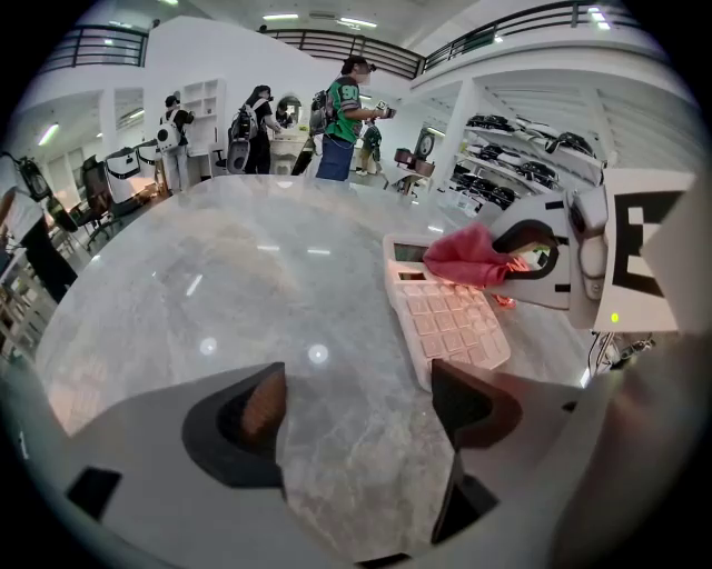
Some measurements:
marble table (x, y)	column 211, row 290
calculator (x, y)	column 445, row 323
